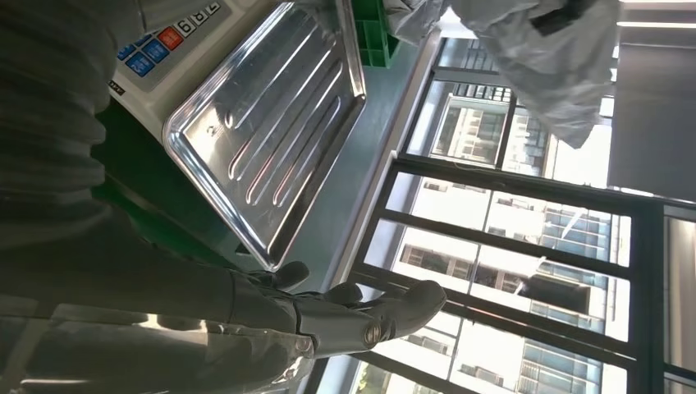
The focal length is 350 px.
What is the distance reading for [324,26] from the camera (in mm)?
436

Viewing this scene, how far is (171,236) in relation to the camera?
0.410 metres

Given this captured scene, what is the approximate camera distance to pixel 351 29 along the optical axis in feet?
1.548
